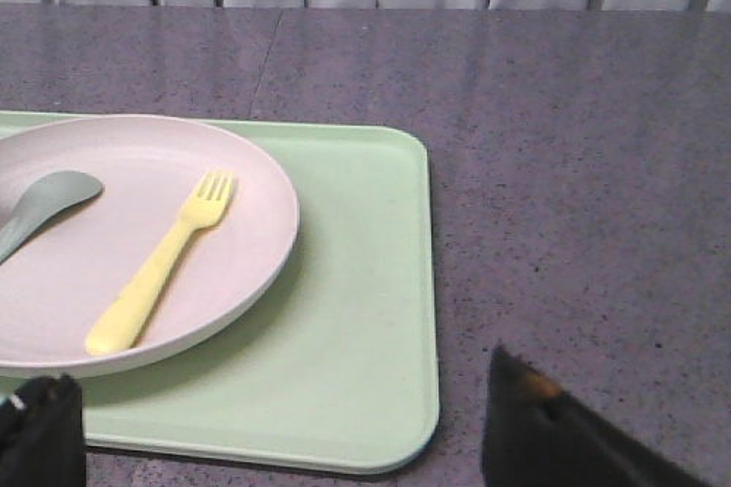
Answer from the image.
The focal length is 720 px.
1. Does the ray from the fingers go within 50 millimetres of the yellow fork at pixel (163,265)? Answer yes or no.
No
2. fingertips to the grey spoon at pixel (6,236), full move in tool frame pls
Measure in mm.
Left by 157 millimetres, down by 84 millimetres, forward by 297 millimetres
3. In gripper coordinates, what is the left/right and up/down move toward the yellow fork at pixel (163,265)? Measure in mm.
Left by 60 millimetres, down by 88 millimetres
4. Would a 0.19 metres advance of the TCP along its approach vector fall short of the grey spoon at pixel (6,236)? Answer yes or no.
Yes
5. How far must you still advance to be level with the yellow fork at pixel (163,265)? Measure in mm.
263 millimetres
